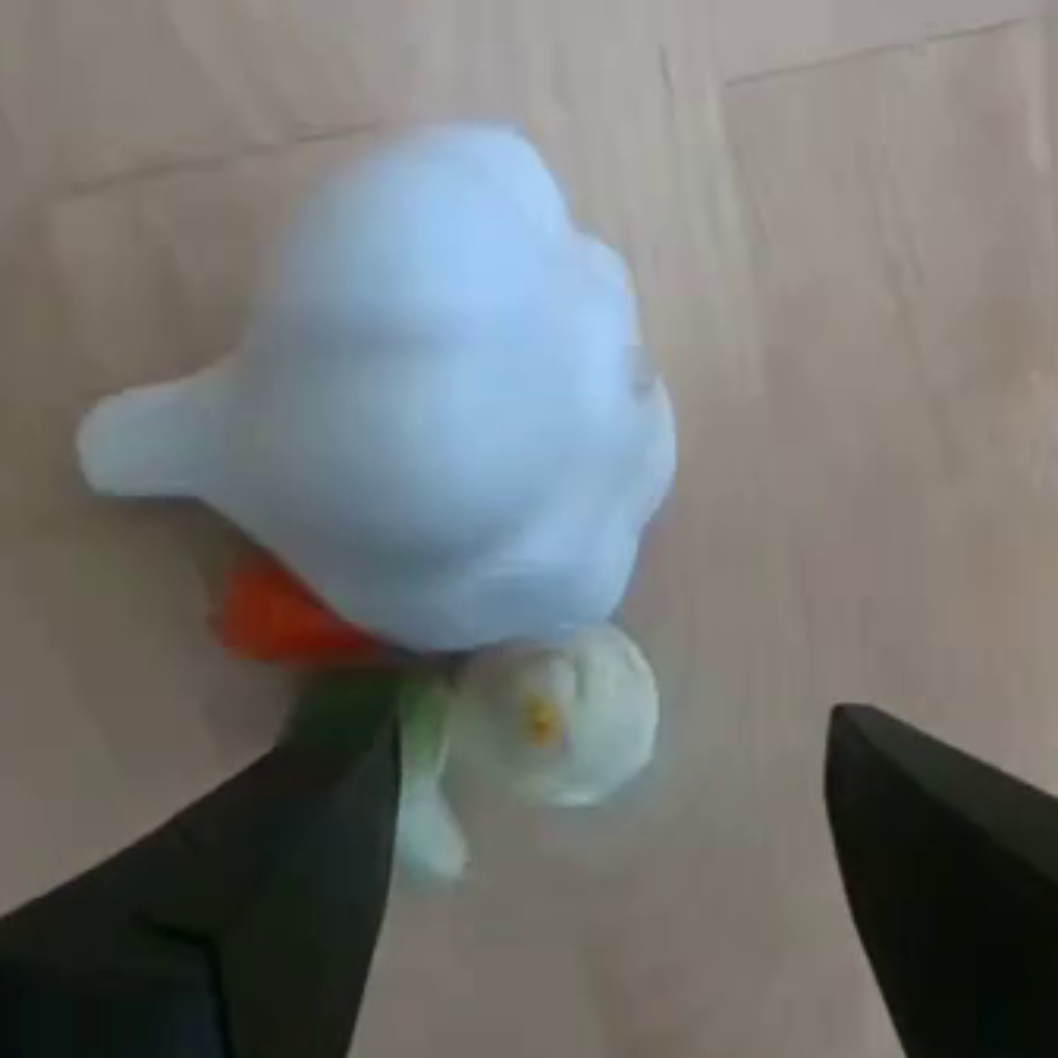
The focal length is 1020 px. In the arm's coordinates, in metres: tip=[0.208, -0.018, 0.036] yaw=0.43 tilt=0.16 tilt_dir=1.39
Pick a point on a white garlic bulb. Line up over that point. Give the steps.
White garlic bulb: pixel (431, 387)
Spot straight below the gripper: (586, 641)
Offset right in the picture ≈ -0.020 m
Offset up in the picture ≈ 0.037 m
Picture right, in the arm's axes = (cos(yaw), sin(yaw)) = (cos(0.43), sin(0.43)) = (0.909, 0.417)
Picture up, in the arm's axes = (-sin(yaw), cos(yaw)) = (-0.417, 0.909)
Move = offset right * picture right + offset up * picture up = -0.020 * (0.909, 0.417) + 0.037 * (-0.417, 0.909) = (-0.034, 0.025) m
New position = tip + move = (0.208, -0.018) + (-0.034, 0.025) = (0.174, 0.007) m
Length of the move = sqrt((-0.034)^2 + 0.025^2) = 0.042 m
Already lined up (within 0.02 m)? 0.042 >= 0.02, so no
